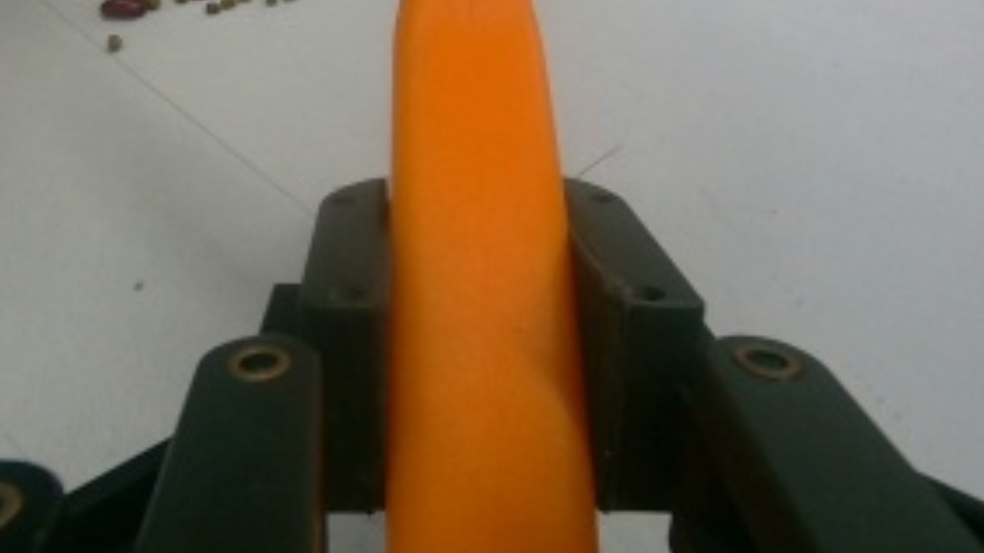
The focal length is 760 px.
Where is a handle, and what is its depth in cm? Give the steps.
Pixel: (477, 215)
Edges: (390, 199), (565, 199)
Apparent size = 565 − 390 = 175 px
Real size ≈ 2.2 cm
Depth = focal length × real size ÷ apparent size = 760 × 2.2 ÷ 175 = 9.6 cm
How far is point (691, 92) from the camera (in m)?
0.254
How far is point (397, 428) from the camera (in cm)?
8.1
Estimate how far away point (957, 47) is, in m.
0.276
